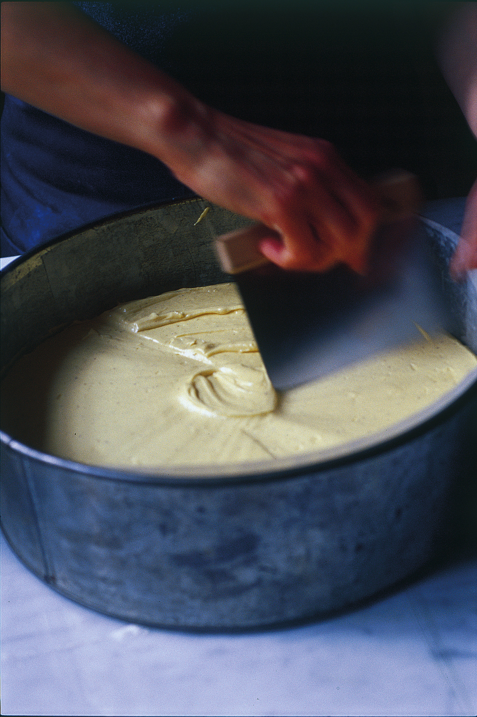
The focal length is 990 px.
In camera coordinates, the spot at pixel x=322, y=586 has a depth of 0.560 m.
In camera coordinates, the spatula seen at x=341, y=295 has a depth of 0.700 m.
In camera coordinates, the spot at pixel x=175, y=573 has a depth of 0.548 m.
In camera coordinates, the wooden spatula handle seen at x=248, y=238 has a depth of 0.643 m.
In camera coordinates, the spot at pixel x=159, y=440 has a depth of 0.648 m.
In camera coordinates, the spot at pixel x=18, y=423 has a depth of 0.687 m.
